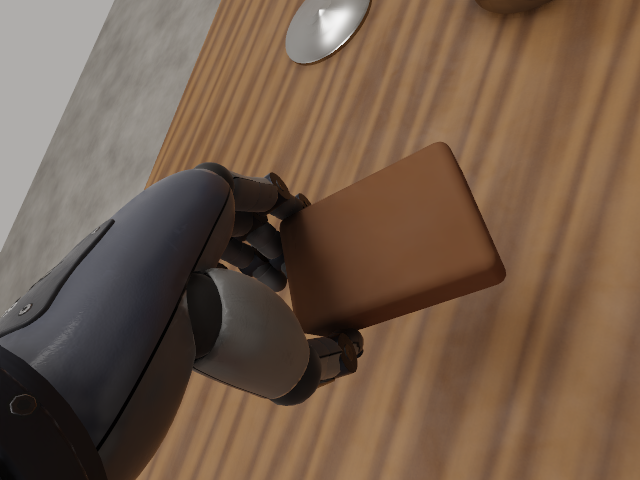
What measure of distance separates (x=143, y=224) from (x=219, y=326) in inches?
1.29

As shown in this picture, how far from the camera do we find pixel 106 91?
3.516 m

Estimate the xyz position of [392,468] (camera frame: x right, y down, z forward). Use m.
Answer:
(0.068, 0.215, 0.361)

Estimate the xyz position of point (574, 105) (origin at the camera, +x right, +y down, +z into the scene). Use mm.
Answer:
(243, -128, 366)

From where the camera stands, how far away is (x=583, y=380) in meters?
0.300

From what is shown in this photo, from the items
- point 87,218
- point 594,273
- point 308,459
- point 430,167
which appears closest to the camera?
point 430,167

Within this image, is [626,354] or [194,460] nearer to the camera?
[626,354]

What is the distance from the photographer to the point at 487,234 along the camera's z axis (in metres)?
0.143

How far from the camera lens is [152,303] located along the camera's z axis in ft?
0.270

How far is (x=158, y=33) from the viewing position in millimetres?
3216

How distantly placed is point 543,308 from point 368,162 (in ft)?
0.849

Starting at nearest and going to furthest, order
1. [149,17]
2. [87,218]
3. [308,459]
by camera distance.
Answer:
[308,459], [87,218], [149,17]

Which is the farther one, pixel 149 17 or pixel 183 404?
pixel 149 17

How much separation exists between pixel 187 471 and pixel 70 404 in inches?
21.13

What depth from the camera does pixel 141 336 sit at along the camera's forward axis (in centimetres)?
7.7

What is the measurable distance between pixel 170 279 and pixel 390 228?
0.097m

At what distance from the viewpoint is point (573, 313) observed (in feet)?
1.040

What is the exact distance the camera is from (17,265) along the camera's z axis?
3.464 metres

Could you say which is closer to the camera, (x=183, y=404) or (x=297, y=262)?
(x=297, y=262)

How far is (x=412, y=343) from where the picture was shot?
1.266ft

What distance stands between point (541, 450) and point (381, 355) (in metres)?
0.155

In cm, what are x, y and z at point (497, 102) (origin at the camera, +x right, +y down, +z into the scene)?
(19.1, -14.8, 41.2)

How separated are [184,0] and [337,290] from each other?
12.168 feet
